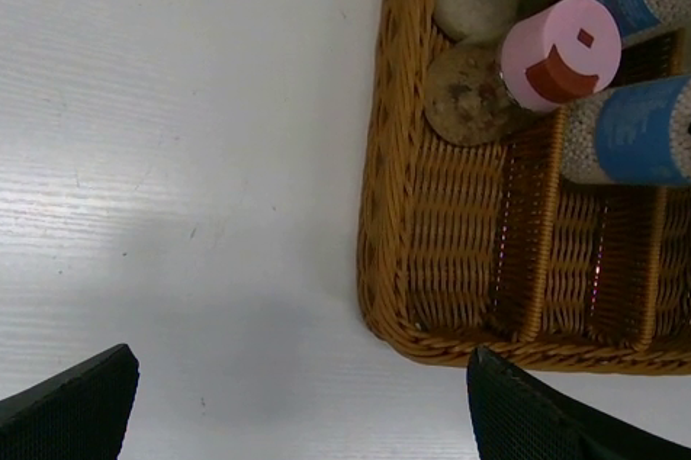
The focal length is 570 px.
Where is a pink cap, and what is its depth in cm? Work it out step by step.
Pixel: (561, 55)
Endpoints: (540, 14), (582, 97)
Apparent size = √((582 − 540)² + (97 − 14)²) = 93 px
Actual size ≈ 4.3 cm
Depth = focal length × actual size ÷ apparent size = 570 × 4.3 ÷ 93 = 26.4 cm
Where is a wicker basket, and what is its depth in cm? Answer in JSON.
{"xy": [484, 251], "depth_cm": 38.8}
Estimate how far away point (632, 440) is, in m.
0.085
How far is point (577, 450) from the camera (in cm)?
8.4
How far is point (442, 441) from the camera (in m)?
0.399
